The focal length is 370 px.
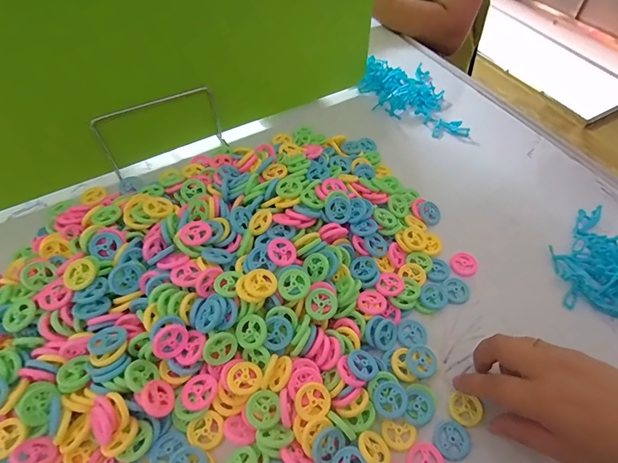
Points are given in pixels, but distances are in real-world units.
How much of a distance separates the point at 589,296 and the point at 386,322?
22.8 cm

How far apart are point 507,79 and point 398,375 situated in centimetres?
160.6

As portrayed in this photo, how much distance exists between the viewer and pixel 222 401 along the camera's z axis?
320mm

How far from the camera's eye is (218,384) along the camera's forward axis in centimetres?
32.5

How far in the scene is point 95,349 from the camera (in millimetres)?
326

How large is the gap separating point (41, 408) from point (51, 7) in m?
0.58

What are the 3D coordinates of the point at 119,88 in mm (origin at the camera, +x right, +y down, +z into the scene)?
(-325, -247, 663)

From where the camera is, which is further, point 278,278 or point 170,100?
point 170,100

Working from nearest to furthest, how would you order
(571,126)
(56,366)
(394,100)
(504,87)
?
(56,366) < (394,100) < (571,126) < (504,87)

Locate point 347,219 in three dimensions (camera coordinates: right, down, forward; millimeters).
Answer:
(43, -14, 401)

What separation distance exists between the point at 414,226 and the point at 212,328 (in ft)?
0.82

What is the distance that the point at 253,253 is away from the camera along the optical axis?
371 millimetres

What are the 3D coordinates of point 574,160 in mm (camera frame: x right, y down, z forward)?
(391, -104, 513)

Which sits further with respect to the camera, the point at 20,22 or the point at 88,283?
the point at 20,22

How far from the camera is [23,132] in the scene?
0.62 m

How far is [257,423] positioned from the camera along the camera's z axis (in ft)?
0.98

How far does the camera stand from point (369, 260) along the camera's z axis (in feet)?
1.27

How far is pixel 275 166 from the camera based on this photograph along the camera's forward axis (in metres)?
0.45

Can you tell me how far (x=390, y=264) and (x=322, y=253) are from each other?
0.273 feet

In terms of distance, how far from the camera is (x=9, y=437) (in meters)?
0.32

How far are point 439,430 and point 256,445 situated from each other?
154 mm

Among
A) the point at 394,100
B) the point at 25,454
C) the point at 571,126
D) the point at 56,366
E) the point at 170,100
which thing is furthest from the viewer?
the point at 571,126

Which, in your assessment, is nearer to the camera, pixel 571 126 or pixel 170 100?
pixel 170 100
